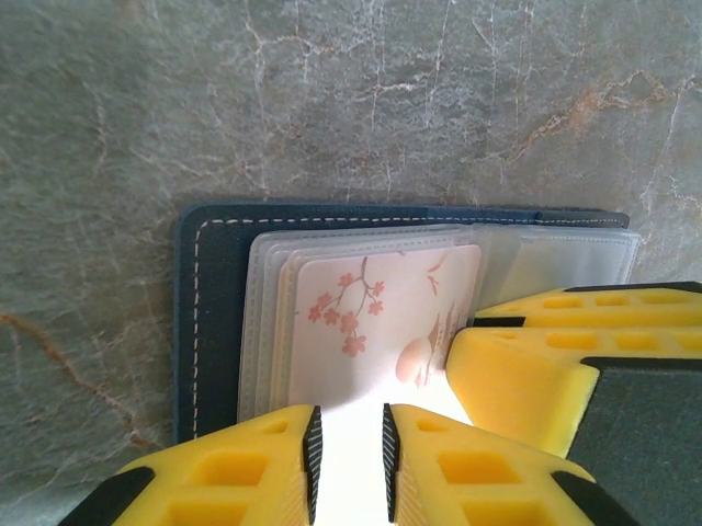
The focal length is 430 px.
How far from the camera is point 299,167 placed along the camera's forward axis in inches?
3.40

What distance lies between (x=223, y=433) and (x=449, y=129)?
83 mm

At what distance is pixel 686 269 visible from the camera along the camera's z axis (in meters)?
0.22

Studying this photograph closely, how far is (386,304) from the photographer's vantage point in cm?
9.5

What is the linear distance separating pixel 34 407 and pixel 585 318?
4.78 inches

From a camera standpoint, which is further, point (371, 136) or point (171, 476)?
point (371, 136)

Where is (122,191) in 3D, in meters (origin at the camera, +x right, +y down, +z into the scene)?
(-0.037, -0.012, 0.071)

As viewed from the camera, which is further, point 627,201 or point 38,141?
point 627,201

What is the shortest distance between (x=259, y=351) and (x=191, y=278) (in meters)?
0.02

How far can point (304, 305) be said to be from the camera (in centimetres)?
8.3

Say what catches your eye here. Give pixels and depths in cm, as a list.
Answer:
- blossom-printed credit card [373, 307]: 9.3 cm
- tabletop [329, 99]: 8.5 cm
- card holder [208, 318]: 8.2 cm

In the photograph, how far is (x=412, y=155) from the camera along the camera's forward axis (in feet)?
0.33

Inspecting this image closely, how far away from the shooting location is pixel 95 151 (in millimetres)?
67

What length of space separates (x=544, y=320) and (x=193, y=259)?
8.9 centimetres

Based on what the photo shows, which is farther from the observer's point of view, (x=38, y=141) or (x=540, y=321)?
(x=540, y=321)

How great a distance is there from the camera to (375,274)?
0.298 ft

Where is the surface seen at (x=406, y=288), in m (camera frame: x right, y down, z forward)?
(0.014, 0.006, 0.098)

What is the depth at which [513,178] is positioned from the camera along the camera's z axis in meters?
0.12
